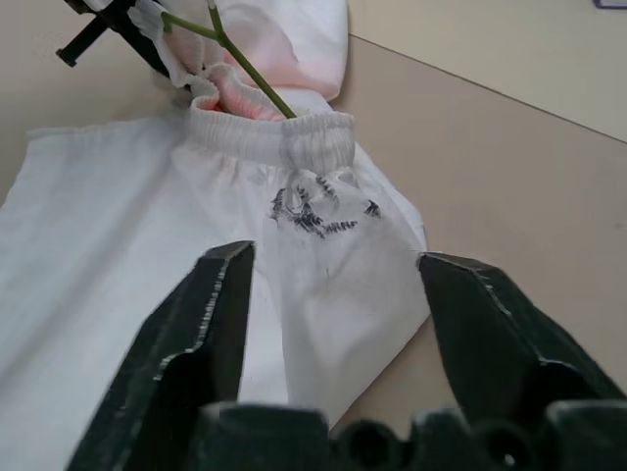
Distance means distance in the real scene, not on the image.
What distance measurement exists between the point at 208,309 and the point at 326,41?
326 millimetres

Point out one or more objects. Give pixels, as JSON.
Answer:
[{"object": "olive wire hanger", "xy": [246, 69]}]

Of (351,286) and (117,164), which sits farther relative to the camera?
(117,164)

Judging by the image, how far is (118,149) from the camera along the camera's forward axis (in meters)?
0.296

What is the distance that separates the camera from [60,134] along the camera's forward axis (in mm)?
312

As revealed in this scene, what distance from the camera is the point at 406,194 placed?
0.241 meters

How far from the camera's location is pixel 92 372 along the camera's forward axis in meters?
0.186

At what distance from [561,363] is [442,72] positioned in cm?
32.5

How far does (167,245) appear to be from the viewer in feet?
0.773

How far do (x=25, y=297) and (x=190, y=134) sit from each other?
0.144 metres

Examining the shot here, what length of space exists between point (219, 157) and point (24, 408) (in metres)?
0.170

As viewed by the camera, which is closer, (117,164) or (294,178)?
(294,178)

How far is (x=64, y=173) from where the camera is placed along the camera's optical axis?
284 mm

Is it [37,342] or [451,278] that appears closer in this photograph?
[451,278]

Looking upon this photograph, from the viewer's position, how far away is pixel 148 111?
0.323 m

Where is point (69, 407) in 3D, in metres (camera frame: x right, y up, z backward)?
(-0.109, -0.078, -0.174)

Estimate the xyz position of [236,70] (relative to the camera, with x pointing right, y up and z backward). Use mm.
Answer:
(-52, 117, -273)

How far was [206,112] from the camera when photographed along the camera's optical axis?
0.837 ft
